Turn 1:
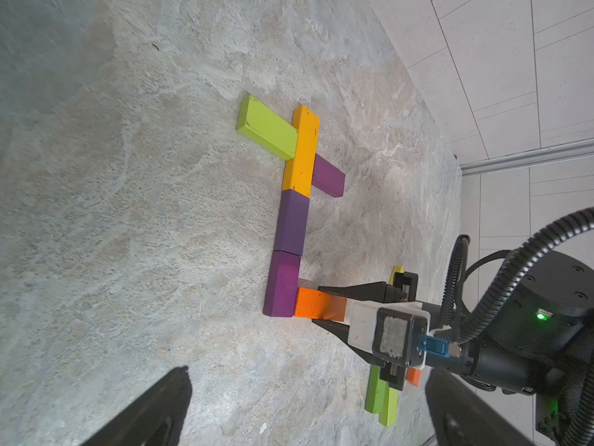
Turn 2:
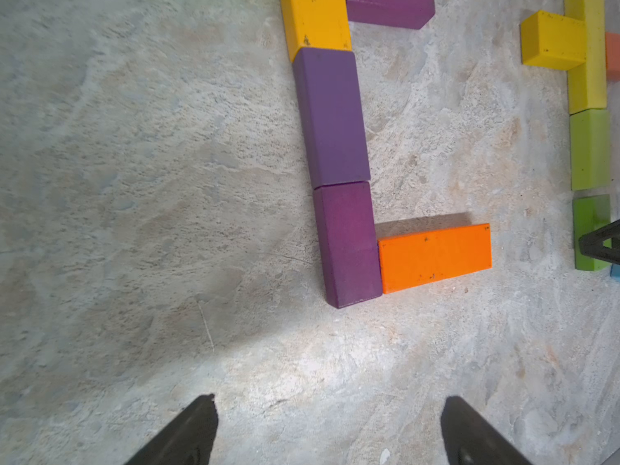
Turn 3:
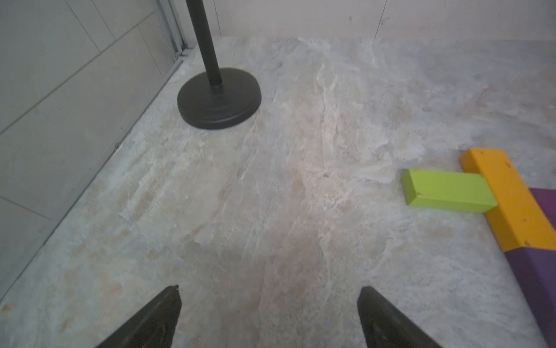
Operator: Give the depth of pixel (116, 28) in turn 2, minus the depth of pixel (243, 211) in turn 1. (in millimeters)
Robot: -109
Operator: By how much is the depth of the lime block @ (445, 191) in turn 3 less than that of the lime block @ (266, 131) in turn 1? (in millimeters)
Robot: 80
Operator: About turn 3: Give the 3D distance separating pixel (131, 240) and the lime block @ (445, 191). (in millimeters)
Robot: 265
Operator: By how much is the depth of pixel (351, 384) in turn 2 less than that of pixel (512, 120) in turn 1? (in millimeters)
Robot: 454
